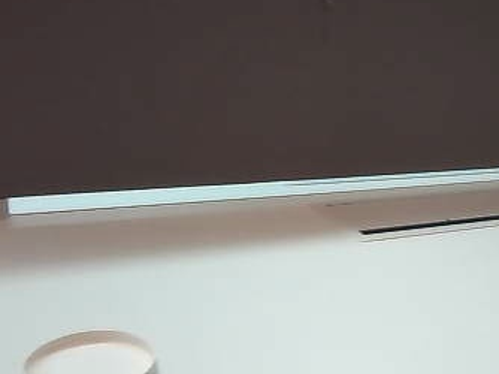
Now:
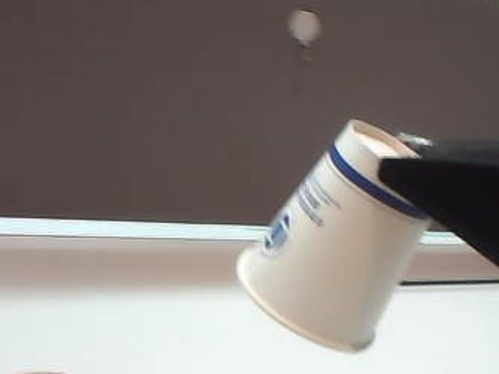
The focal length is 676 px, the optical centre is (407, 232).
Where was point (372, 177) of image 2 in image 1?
moved
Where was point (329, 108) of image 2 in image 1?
[357, 53]
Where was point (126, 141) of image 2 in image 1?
[158, 106]
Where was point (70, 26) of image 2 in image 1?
out of view
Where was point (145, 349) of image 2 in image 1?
[197, 308]
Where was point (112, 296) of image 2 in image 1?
[161, 260]
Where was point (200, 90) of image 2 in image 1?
[225, 47]
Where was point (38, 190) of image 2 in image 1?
[79, 164]
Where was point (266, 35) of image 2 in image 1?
out of view
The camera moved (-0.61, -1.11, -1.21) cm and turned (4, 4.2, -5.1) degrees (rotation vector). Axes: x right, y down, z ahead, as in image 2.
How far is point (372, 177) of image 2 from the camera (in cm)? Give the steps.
Match in image 1: it moved, so can't triangulate
Depth by eye ≈ 27.8 cm
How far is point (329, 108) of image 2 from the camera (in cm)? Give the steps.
Match in image 1: (357, 53)
Lens distortion: small
With the camera's turn undone = (357, 53) rotated by (-4, -4.2, 5.1) degrees = (322, 96)
Disparity in y = 96 − 108 = -12 px
Pixels from centre = 96 − 232 = -136 px
Depth = (focal length × move down − pixels from centre × move ahead) / disparity = (676 × (-1.11) − (-136) × (-1.21)) / (-12) = (-750.36 − 164.56) / (-12) = -914.92 / (-12) = 76.2 cm
